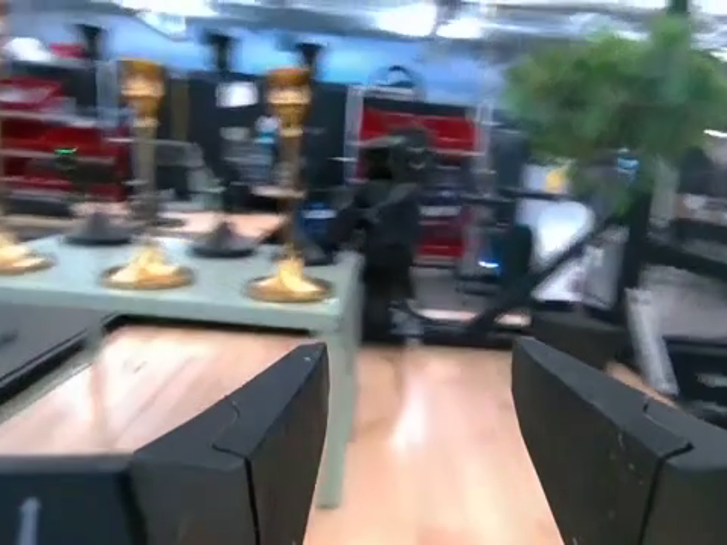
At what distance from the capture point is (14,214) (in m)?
1.918

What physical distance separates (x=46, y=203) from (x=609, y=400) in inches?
89.33

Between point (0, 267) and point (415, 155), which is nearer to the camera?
point (0, 267)

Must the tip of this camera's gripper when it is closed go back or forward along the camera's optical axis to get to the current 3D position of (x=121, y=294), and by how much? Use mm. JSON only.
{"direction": "forward", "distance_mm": 232}

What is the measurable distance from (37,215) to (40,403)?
1769 millimetres

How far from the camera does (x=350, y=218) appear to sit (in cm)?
54.3

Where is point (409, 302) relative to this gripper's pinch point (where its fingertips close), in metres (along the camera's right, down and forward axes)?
(0.057, 0.025, 0.639)

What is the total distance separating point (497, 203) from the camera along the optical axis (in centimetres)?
403.0

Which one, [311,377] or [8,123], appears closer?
[311,377]

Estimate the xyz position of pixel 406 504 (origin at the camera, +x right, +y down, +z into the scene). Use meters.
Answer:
(0.033, 0.177, 0.369)

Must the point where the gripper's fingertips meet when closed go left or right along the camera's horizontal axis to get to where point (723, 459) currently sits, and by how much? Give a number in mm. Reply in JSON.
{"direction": "right", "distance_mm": 29}

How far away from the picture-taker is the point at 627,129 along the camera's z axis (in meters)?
0.489

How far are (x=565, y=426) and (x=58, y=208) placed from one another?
7.318ft

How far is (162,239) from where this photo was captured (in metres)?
0.549

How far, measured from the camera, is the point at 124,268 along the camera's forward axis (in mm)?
371

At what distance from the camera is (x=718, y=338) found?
2.561ft

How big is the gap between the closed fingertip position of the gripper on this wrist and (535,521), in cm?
32.4

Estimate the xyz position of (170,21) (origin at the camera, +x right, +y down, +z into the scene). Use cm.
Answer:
(-161.7, -210.2, 415.2)

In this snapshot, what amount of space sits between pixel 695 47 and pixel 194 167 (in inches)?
148.66

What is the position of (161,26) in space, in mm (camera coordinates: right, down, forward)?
(-1685, -2054, 4135)

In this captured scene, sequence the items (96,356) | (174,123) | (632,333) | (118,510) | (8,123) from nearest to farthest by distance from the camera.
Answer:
(118,510) → (96,356) → (632,333) → (8,123) → (174,123)

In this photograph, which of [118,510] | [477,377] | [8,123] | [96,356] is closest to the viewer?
[118,510]

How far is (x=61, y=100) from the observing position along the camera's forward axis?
12.975ft

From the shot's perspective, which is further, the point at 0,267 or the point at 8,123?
the point at 8,123

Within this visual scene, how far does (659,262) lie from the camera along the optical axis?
74.6cm

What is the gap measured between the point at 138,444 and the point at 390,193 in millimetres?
341

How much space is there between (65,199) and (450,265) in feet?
10.793
